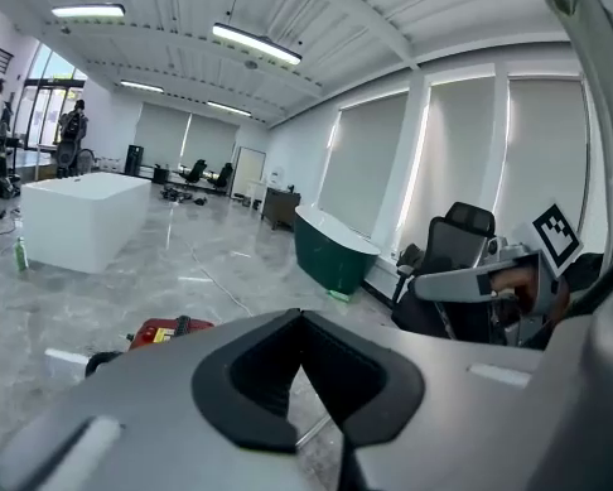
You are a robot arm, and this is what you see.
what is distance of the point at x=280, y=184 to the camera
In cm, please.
458.6
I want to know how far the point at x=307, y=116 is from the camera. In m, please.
3.795
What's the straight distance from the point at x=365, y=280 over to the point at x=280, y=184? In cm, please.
336.4
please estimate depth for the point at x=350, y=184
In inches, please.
110.6
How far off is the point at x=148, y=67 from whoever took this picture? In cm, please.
234.0
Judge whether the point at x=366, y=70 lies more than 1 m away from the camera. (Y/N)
Y
